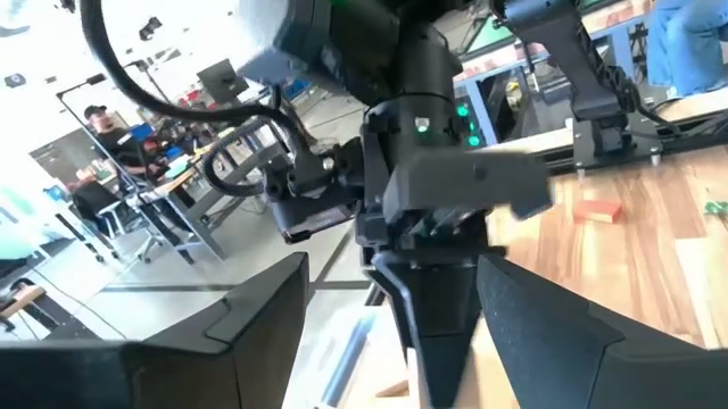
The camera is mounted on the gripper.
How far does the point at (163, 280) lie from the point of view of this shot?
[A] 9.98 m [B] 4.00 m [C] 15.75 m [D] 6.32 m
[B]
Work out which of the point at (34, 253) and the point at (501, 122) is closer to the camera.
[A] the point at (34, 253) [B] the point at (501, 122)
[B]
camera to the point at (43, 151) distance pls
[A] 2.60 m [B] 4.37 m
[B]
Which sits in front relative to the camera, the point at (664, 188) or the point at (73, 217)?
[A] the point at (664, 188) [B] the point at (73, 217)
[A]
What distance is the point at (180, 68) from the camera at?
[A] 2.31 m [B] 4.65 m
[B]
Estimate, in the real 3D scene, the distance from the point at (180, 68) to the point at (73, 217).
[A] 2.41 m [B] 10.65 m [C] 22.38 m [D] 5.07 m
[A]
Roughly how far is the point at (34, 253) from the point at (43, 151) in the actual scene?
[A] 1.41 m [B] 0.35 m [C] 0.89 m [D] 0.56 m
[A]
